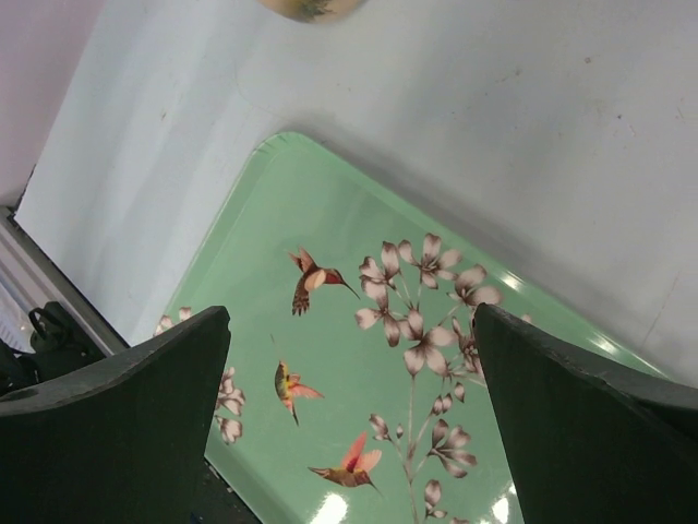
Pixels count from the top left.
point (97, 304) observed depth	0.504 m
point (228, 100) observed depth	0.429 m
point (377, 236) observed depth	0.357 m
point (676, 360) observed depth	0.275 m
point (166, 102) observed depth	0.463 m
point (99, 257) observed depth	0.504 m
